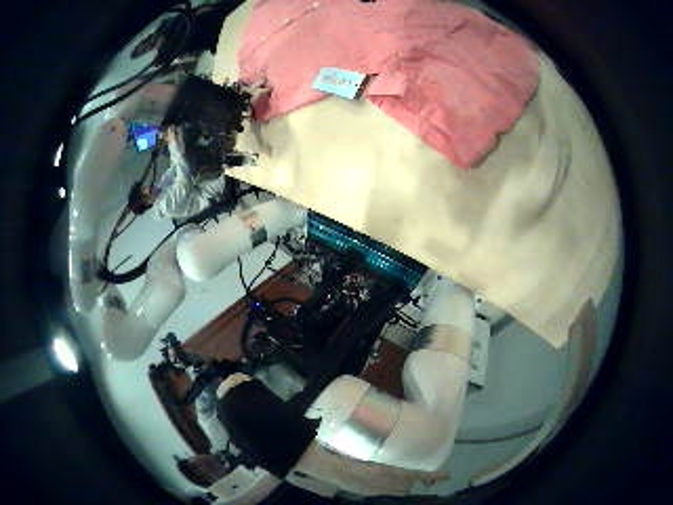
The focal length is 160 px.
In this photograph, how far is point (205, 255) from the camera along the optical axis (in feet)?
0.841

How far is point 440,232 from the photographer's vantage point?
20.3 centimetres

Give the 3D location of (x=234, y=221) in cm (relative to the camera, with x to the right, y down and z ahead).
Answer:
(-21.6, -5.8, 31.8)

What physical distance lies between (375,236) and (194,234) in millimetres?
359

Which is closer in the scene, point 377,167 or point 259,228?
point 377,167

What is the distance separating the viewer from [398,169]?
198 millimetres

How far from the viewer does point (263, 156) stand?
0.351 m

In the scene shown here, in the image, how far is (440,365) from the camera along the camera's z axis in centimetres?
13.7

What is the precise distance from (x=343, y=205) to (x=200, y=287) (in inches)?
77.40

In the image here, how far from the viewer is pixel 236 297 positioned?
4.810ft

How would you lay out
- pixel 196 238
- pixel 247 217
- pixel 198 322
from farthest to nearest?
pixel 198 322 > pixel 247 217 > pixel 196 238

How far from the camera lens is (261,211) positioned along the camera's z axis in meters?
0.359

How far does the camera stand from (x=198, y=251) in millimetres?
248

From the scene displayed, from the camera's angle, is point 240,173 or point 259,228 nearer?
point 259,228

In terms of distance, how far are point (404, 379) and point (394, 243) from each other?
21.1cm

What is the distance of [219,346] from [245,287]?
144.2cm

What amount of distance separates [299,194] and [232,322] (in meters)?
1.560

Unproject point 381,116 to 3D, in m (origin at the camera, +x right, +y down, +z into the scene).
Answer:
(0.068, -0.177, 0.169)

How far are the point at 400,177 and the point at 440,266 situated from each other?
154 mm

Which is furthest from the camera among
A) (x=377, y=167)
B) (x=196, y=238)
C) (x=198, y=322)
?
(x=198, y=322)

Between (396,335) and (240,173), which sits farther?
(396,335)

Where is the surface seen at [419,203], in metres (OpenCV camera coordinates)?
(0.125, -0.064, 0.203)

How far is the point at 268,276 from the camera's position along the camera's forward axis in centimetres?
171.8
